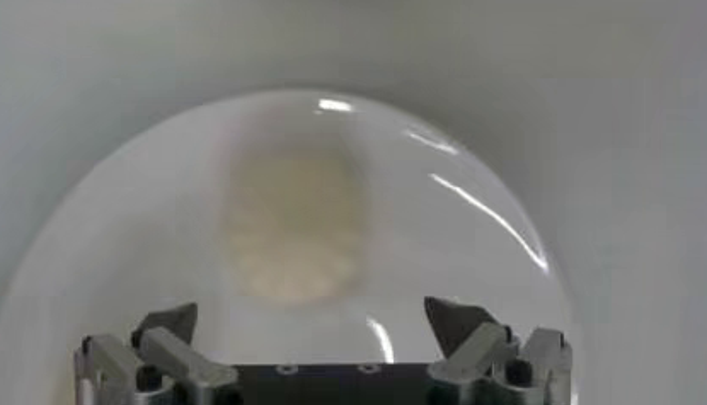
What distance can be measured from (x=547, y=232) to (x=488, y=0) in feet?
0.47

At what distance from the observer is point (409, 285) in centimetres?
32.5

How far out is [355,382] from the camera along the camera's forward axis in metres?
0.16

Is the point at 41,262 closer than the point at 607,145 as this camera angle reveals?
Yes

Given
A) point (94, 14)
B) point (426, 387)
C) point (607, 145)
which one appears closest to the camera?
point (426, 387)

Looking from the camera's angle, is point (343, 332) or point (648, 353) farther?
point (648, 353)

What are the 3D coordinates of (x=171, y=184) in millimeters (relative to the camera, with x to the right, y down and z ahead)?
(-95, -9, 283)

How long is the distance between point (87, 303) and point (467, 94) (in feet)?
0.80

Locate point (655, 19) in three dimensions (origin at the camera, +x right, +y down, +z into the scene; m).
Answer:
(0.186, -0.114, 0.367)

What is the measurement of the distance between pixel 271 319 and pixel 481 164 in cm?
14.3

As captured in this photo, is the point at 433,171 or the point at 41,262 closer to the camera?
the point at 41,262

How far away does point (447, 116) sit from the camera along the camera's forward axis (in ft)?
1.11

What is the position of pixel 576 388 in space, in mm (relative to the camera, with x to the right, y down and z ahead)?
(133, 112, 357)

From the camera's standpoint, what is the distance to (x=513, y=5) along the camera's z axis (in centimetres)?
34.6

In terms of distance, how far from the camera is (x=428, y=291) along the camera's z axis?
32.7cm

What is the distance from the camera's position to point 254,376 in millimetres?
160

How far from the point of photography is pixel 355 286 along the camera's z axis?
0.32 metres

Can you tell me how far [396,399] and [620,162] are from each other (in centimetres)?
26.8

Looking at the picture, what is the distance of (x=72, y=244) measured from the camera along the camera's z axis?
0.885 feet

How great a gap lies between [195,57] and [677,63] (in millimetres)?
297

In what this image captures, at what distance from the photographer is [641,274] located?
1.199ft

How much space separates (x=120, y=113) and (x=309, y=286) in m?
0.14

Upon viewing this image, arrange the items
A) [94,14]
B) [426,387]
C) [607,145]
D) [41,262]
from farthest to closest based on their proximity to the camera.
[607,145], [94,14], [41,262], [426,387]
